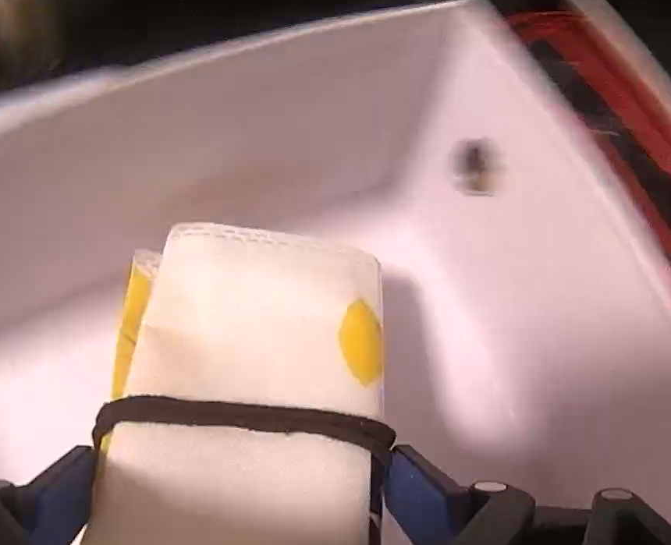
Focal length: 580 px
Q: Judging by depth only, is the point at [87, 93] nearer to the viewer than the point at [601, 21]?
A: Yes
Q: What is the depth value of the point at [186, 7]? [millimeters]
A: 231 mm
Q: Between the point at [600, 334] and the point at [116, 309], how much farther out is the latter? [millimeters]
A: 58 mm
